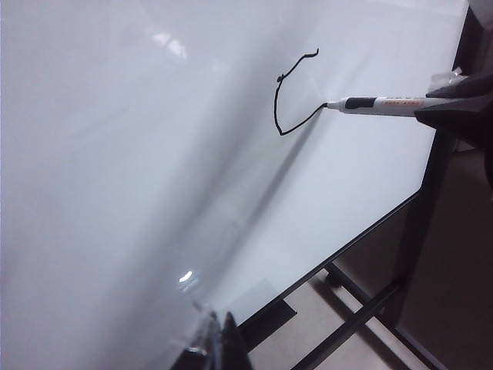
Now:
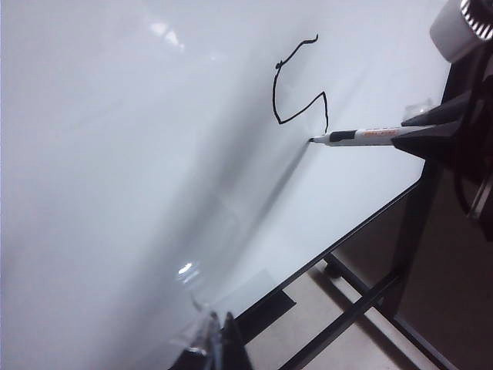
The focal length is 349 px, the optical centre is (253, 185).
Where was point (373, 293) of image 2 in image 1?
[375, 302]
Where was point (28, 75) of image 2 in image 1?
[37, 89]
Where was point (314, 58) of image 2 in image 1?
[315, 71]
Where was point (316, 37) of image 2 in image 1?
[316, 51]
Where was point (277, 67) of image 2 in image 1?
[279, 80]
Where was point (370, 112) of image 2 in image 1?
[370, 124]
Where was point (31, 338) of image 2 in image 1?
[33, 346]
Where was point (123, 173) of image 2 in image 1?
[127, 183]
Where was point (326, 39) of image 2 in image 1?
[327, 53]
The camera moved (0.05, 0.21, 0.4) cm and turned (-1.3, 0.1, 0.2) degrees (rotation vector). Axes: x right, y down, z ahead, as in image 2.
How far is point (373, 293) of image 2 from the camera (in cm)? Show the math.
Match in image 1: (375, 302)
Lens distortion: small
Corrected for the turn = (375, 302) rotated by (1.3, -0.1, -0.2) degrees = (374, 293)
Shift in x = 374 − 373 = 1 px, too small to triangulate
Depth by eye ≈ 84.8 cm
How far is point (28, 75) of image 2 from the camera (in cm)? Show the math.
Match in image 1: (37, 89)
Lens distortion: small
Corrected for the turn = (37, 89) rotated by (1.3, -0.1, -0.2) degrees = (34, 81)
Shift in x = 34 − 28 = 6 px, too small to triangulate
Depth by eye ≈ 18.8 cm
